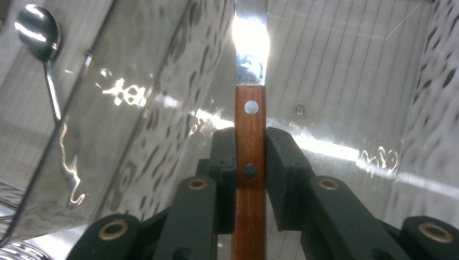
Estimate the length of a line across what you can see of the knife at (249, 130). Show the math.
True size ≈ 1.2 cm
Edge pixels: (235, 130), (264, 130)
Apparent size = 264 - 235 = 29 px
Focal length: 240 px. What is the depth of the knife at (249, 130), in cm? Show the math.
Depth = focal length * true size / apparent size = 240 * 1.2 / 29 = 9.9 cm
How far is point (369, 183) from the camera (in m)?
0.163
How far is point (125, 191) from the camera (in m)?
0.117
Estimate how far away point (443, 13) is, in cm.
16.9
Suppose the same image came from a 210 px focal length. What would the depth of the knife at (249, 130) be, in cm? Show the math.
Depth = focal length * true size / apparent size = 210 * 1.2 / 29 = 8.7 cm
